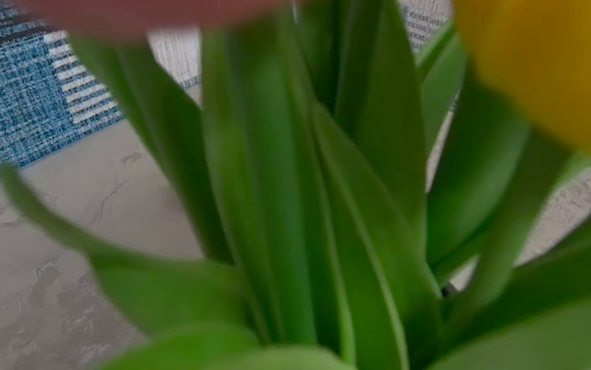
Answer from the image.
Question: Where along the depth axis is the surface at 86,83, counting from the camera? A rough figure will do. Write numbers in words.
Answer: Five hundred fifty-four millimetres

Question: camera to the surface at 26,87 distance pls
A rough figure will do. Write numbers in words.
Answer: Five hundred three millimetres

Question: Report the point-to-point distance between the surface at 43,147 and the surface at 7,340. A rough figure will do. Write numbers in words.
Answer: Two hundred seventy-two millimetres

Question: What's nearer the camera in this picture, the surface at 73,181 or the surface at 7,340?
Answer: The surface at 7,340

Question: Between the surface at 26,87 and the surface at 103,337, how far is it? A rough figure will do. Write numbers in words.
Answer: Three hundred nine millimetres

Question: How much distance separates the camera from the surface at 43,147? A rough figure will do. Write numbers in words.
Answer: Five hundred forty-one millimetres

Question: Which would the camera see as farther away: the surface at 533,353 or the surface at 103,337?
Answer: The surface at 103,337

